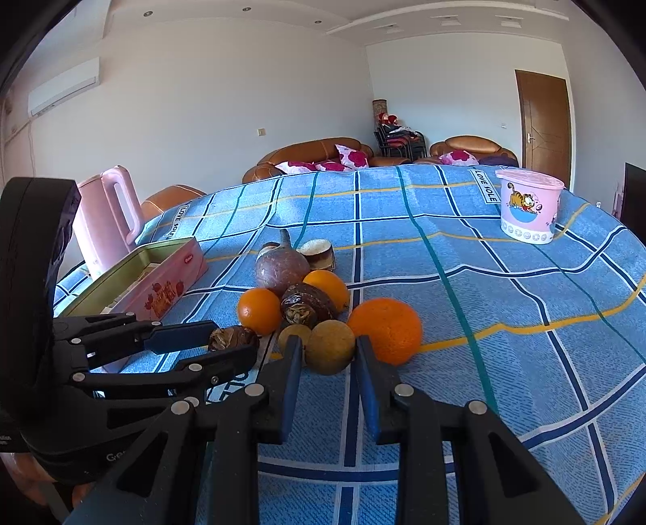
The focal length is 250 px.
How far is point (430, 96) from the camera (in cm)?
296.7
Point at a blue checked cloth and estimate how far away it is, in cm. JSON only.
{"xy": [510, 352], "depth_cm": 11.6}
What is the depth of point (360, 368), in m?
0.10
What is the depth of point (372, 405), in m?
0.07
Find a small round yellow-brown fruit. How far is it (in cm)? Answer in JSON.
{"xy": [330, 345], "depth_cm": 10.9}
